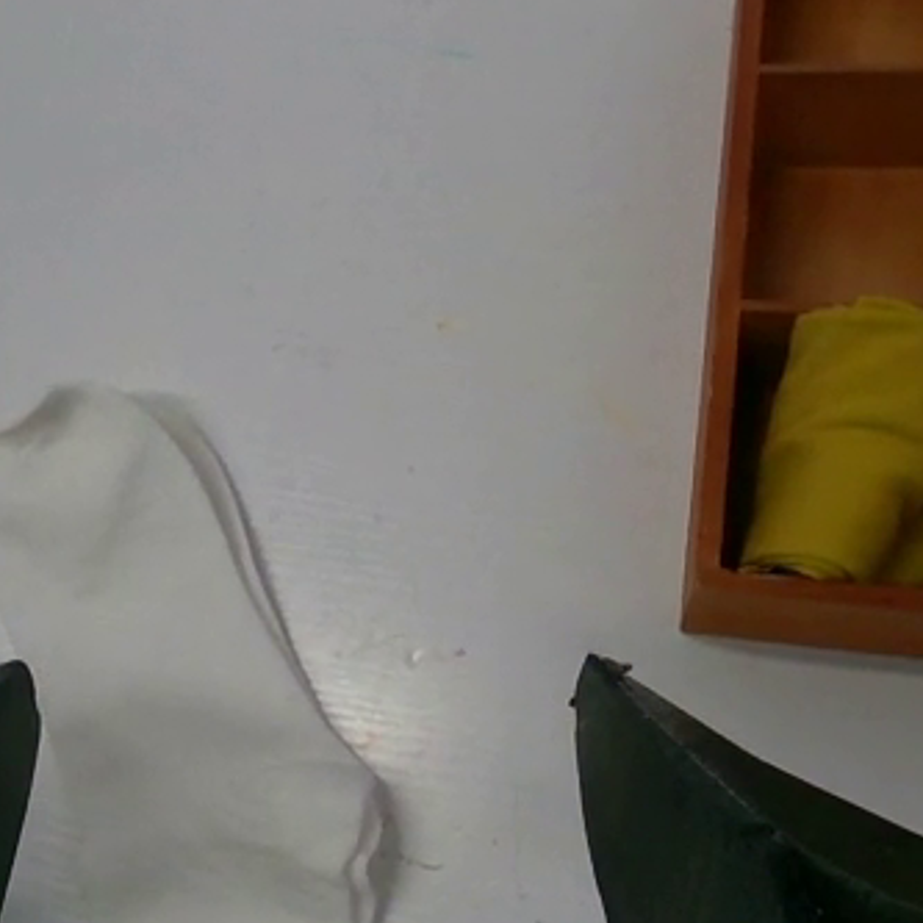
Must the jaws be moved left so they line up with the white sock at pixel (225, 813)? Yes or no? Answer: yes
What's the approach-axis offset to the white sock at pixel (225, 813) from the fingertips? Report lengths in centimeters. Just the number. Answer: 8.2
